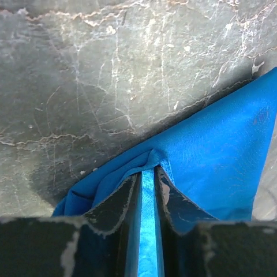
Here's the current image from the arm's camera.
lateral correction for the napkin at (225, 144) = Right.
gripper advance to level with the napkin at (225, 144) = 3 centimeters.
